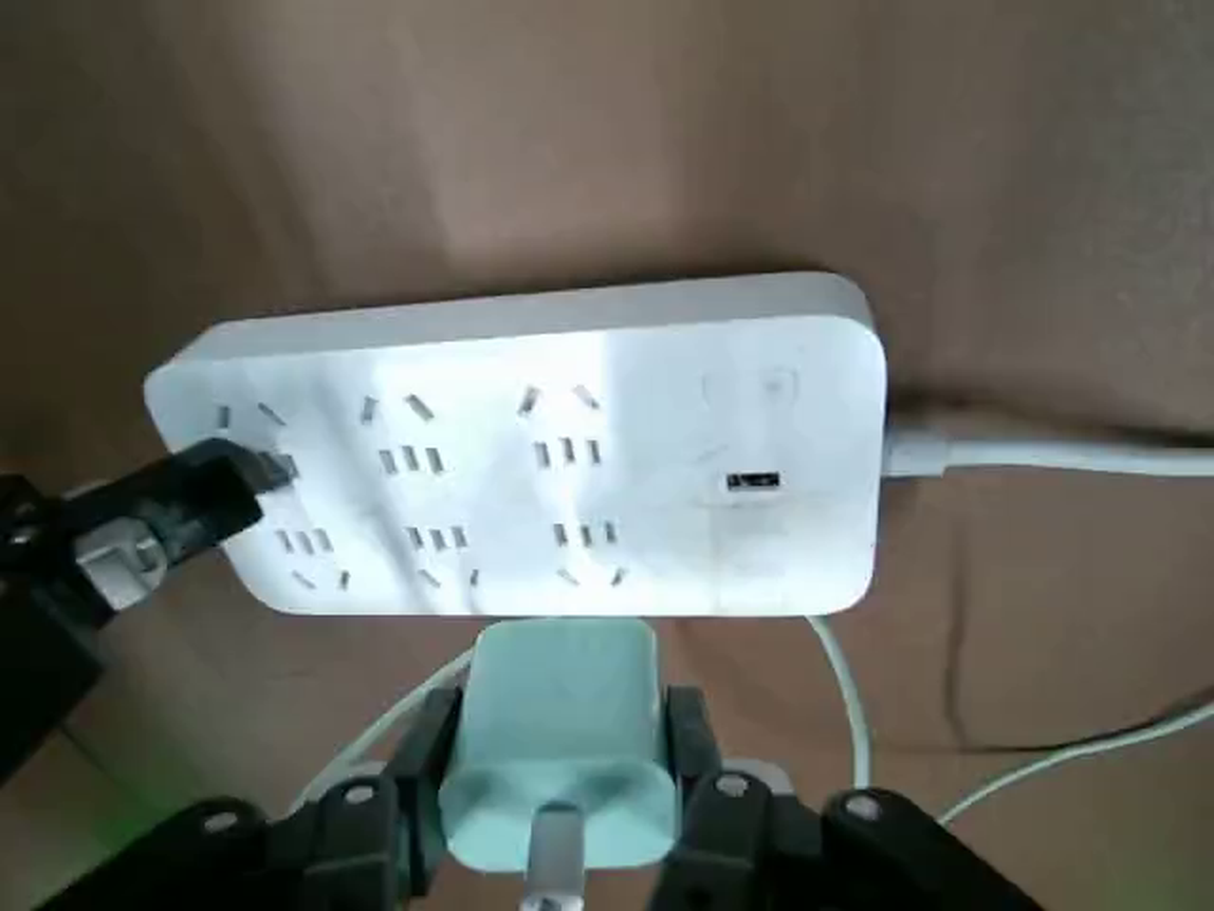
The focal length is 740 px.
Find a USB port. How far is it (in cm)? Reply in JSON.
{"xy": [755, 479], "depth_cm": 17.5}
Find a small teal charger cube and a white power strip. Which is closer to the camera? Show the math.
Small teal charger cube: at (562, 697), depth ≈ 13.9 cm
White power strip: at (651, 450), depth ≈ 17.5 cm
Depths: 13.9 < 17.5
Answer: small teal charger cube
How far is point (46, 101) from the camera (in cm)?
17.4
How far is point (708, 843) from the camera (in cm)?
9.1
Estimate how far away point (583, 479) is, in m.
0.181
